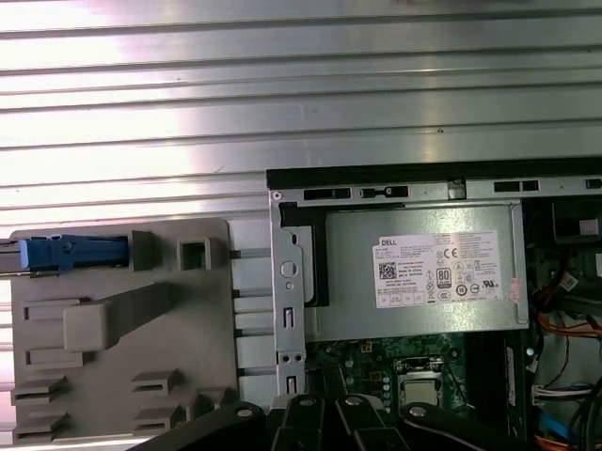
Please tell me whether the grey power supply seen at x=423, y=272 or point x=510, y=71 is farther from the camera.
point x=510, y=71

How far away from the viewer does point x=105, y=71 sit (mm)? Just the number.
383

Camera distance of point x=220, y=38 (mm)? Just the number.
387

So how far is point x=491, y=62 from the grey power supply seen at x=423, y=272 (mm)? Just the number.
296

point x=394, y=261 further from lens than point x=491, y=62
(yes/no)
No.

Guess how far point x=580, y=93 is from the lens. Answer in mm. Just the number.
393

